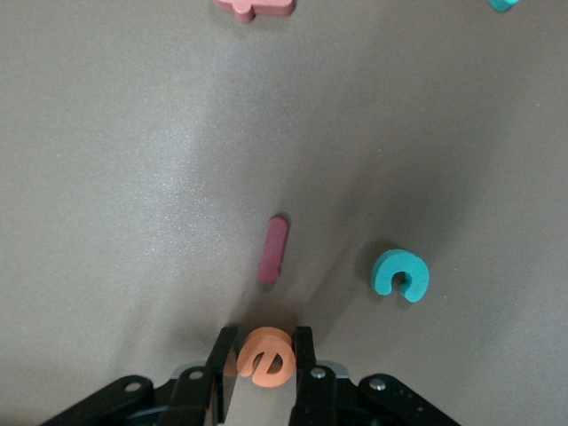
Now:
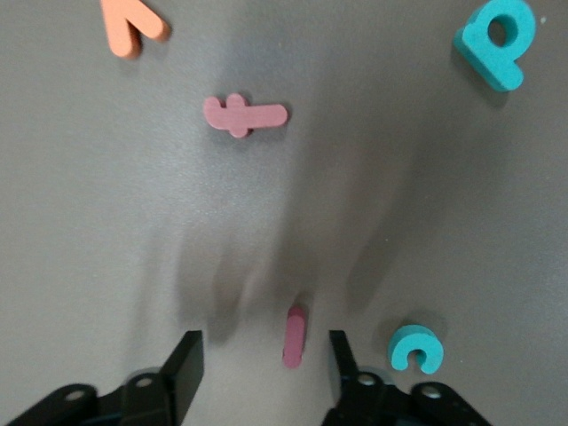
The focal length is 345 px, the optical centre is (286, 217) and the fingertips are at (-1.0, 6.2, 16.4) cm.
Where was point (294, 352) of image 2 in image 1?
[271, 264]
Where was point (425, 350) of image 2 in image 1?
[410, 273]
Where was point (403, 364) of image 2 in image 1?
[387, 287]
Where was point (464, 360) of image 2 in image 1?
[448, 295]
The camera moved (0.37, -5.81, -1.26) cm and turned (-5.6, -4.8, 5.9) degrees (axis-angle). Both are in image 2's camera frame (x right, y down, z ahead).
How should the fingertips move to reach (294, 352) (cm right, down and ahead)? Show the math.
Same point in image 1: (271, 264)
Lens distortion: small
Without the rotation = (271, 264) rotated by (5.6, 4.8, -5.9) degrees = (303, 230)
Parallax in y = 230 - 352 = -122 px
Pixels from centre = 230 - 217 = 13 px
Depth = (focal length * move down - pixels from centre * move ahead) / parallax = (345 * (-5.81) - 13 * (-1.26)) / (-122) = (-2004.45 - (-16.38)) / (-122) = -1988.07 / (-122) = 16.3 cm
Right of the camera = (x - centre x) * depth / focal length = (294 - 286) * 16.3 / 345 = 0.4 cm
Down from the camera = (y - centre y) * depth / focal length = (352 - 217) * 16.3 / 345 = 6.4 cm
Offset = (right, down, depth) - fingertips = (0.4, 6.4, 16.3) - (-1.0, 6.2, 16.4) = (1.4, 0.2, -0.1) cm
Would the fingertips close on that exact spot? yes
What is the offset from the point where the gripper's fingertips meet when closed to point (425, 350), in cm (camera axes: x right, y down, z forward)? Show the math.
Same point in image 1: (410, 273)
Lens distortion: small
Without the rotation = (410, 273) rotated by (5.6, 4.8, -5.9) degrees = (446, 225)
Parallax in y = 225 - 350 = -125 px
Pixels from centre = 225 - 217 = 8 px
Depth = (focal length * move down - pixels from centre * move ahead) / parallax = (345 * (-5.81) - 8 * (-1.26)) / (-125) = (-2004.45 - (-10.08)) / (-125) = -1994.37 / (-125) = 16.0 cm
Right of the camera = (x - centre x) * depth / focal length = (425 - 286) * 16.0 / 345 = 6.4 cm
Down from the camera = (y - centre y) * depth / focal length = (350 - 217) * 16.0 / 345 = 6.2 cm
Offset = (right, down, depth) - fingertips = (6.4, 6.2, 16.0) - (-1.0, 6.2, 16.4) = (7.4, 0.0, -0.4) cm
Would the fingertips close on that exact spot? no
